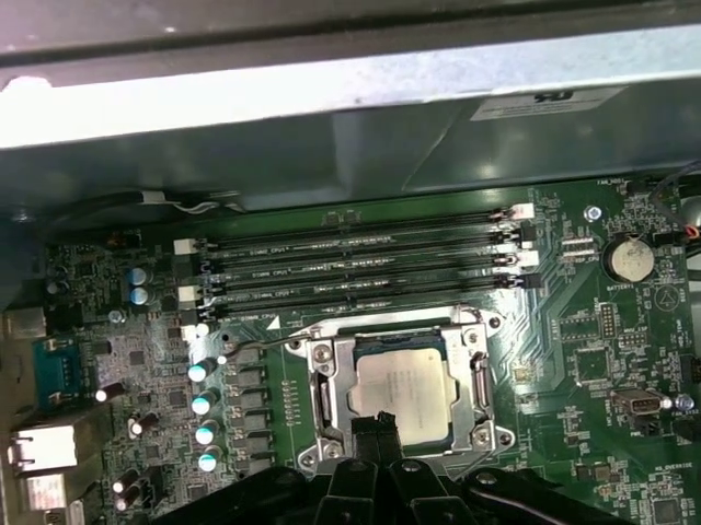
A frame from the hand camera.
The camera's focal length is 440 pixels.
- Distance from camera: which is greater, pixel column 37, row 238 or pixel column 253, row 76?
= pixel column 37, row 238
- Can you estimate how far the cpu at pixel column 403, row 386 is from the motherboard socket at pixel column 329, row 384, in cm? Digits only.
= 3.4
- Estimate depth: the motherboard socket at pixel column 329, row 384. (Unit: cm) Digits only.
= 19.8
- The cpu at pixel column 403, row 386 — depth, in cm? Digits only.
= 19.7
